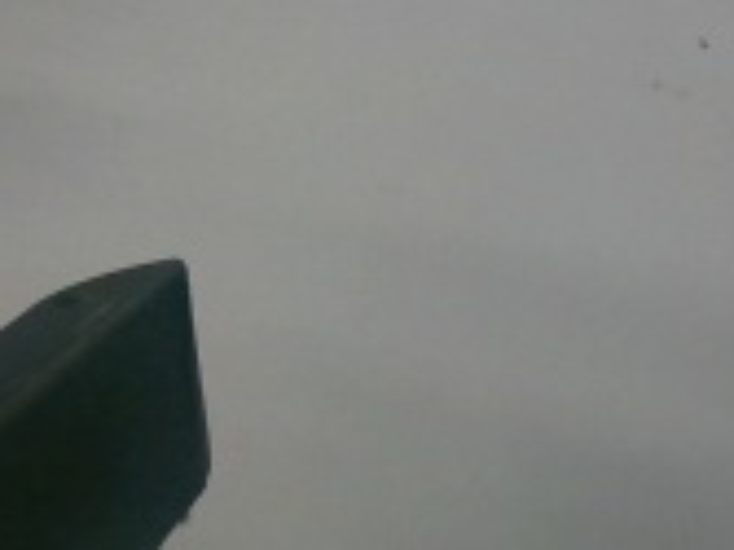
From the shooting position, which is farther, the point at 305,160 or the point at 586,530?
the point at 305,160

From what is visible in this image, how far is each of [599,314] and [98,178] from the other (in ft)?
0.341

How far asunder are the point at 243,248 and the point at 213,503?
4.9cm

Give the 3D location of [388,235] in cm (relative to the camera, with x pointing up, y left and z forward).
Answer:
(0.7, -0.5, 18.2)

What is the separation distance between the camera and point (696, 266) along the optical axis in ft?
0.542

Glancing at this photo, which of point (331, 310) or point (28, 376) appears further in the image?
point (331, 310)

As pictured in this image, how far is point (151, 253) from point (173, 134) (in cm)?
3.0

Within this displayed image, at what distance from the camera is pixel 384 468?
158 mm

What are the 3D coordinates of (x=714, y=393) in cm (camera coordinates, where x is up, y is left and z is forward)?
(-2.0, -5.7, 15.2)

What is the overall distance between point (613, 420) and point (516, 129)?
66 millimetres

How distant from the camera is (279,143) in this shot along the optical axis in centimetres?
20.0

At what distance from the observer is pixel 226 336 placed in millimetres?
177

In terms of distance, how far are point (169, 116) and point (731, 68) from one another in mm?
118

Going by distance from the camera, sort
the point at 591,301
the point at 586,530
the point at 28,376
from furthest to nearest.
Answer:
the point at 591,301
the point at 586,530
the point at 28,376

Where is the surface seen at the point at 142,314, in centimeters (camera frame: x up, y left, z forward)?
(-0.3, 1.7, 8.3)

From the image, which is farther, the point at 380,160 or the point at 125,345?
the point at 380,160

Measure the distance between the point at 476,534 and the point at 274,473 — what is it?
0.035m

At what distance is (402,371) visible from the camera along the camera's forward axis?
16.7 centimetres

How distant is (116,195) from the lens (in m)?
0.200

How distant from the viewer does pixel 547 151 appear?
186 millimetres

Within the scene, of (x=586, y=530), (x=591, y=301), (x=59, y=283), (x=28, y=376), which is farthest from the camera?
(x=59, y=283)

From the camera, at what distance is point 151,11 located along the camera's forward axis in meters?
0.230

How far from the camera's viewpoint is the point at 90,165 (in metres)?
0.207
